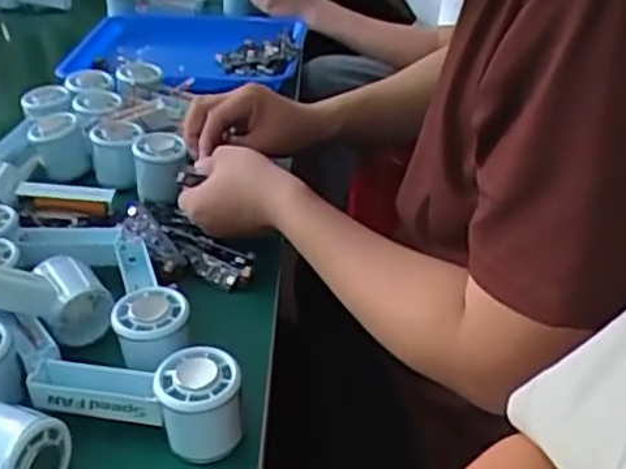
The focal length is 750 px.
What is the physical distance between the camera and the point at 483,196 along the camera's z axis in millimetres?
454

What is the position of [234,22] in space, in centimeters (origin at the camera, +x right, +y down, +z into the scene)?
(-10.9, -29.3, 103.3)

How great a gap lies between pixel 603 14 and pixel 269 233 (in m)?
0.36

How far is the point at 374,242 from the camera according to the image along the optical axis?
1.925 feet

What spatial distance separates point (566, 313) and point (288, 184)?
26.7 centimetres

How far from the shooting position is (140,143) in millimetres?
755

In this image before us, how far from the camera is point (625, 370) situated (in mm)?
330

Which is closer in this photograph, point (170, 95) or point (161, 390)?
point (161, 390)

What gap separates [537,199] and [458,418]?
27.2cm

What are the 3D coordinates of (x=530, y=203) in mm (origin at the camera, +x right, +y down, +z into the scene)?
(120, -17, 422)

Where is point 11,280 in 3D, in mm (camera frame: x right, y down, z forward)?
(-224, 34, 546)

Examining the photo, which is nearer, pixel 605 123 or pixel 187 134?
pixel 605 123

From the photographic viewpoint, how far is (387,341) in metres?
0.55

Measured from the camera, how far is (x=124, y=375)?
0.53 m

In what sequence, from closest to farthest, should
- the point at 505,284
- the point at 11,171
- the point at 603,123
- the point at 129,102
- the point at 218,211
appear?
1. the point at 603,123
2. the point at 505,284
3. the point at 218,211
4. the point at 11,171
5. the point at 129,102

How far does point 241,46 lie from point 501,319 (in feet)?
2.21

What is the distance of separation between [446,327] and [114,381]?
0.23m

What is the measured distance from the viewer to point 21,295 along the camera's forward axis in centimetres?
55.3

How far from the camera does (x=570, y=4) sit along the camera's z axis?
0.36 metres

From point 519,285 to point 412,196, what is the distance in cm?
25.5

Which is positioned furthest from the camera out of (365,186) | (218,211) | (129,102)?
(365,186)

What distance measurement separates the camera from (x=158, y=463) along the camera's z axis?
511mm

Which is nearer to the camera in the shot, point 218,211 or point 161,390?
point 161,390
